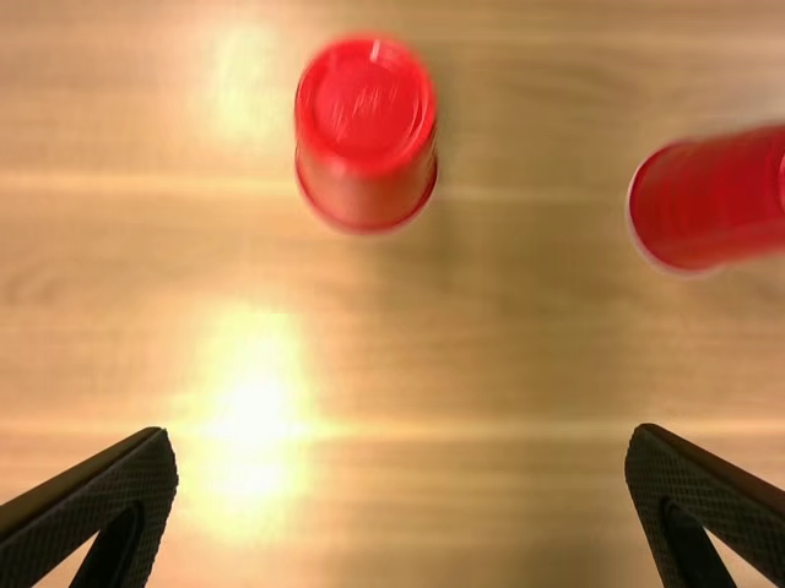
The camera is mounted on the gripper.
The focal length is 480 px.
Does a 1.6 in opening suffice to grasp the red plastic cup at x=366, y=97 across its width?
no

